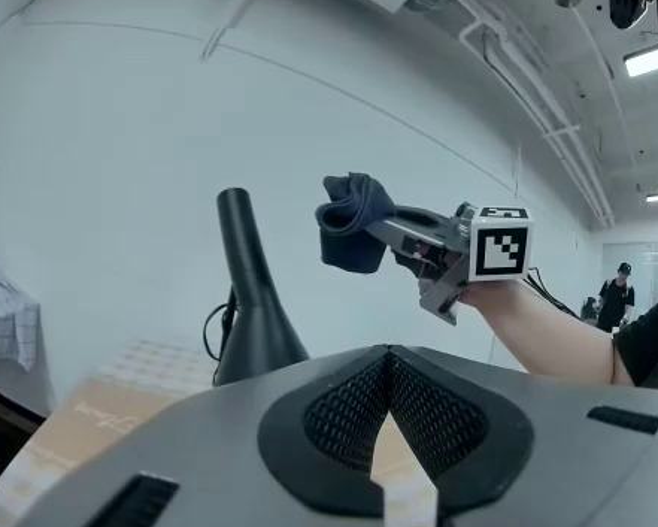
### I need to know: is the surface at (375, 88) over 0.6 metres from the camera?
yes

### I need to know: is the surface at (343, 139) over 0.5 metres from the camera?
yes

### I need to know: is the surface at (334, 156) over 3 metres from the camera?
no

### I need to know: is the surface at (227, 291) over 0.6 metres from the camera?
yes

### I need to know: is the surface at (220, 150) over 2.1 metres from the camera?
no

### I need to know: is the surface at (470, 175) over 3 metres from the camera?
no

